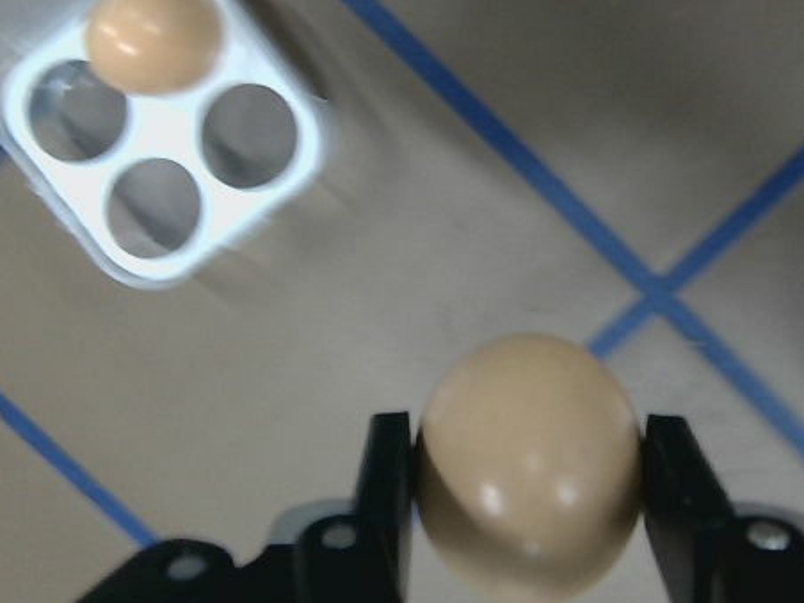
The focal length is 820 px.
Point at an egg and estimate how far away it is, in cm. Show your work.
Position in the image: (530, 490)
Opposite edges: (418, 471), (639, 471)
Span in the image = 639 - 418 = 221 px
Physical span ≈ 3.8 cm
Depth = focal length × physical span / span in the image = 820 × 3.8 / 221 = 14.1 cm
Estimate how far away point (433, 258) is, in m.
0.336
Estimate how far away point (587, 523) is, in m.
0.134
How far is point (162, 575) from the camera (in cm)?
9.8
